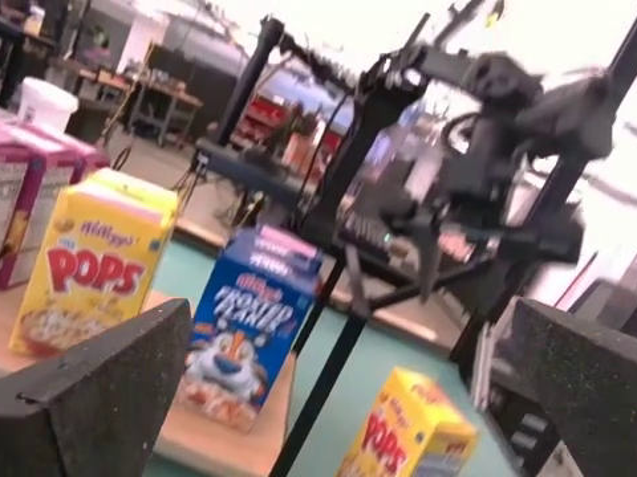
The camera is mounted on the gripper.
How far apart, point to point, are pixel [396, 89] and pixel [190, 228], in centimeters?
40.1 cm
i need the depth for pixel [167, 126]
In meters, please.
3.943 m
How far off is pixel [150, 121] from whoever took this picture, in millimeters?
3914 mm
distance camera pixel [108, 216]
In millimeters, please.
269 mm
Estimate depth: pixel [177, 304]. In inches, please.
3.9 in
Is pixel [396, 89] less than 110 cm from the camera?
yes
